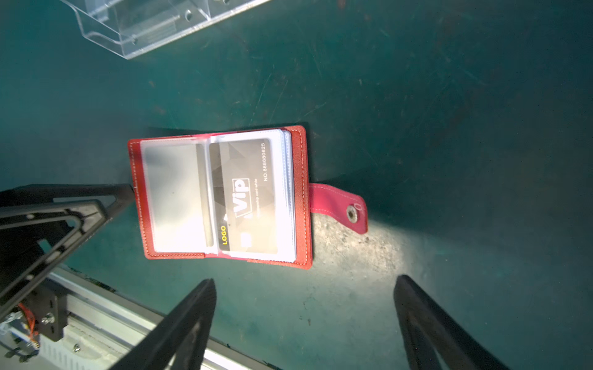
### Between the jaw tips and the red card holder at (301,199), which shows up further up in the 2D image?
The red card holder at (301,199)

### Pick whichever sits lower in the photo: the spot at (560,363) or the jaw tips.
The spot at (560,363)

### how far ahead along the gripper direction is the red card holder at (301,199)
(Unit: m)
0.074 m

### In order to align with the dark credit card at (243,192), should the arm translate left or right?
Left

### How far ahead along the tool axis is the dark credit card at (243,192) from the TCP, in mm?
86 mm

